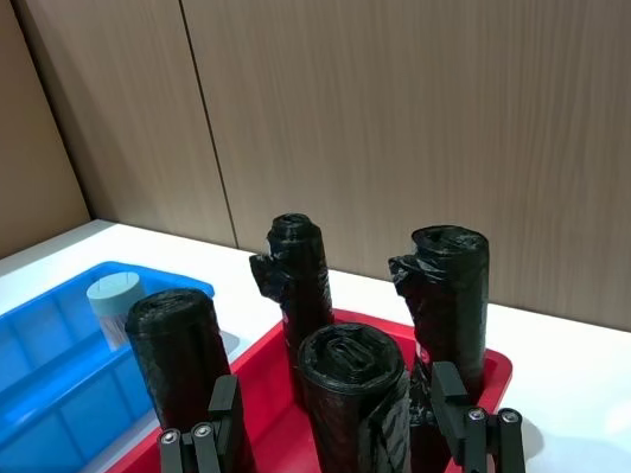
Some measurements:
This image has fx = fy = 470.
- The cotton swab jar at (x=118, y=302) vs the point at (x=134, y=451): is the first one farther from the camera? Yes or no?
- yes
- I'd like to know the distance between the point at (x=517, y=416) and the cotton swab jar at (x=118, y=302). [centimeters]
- 38.7 cm
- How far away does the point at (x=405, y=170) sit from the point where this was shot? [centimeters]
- 47.6 cm
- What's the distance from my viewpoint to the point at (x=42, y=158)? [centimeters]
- 81.9 cm
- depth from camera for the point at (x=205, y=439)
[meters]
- 0.135 m
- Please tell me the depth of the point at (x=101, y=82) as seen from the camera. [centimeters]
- 72.0 cm
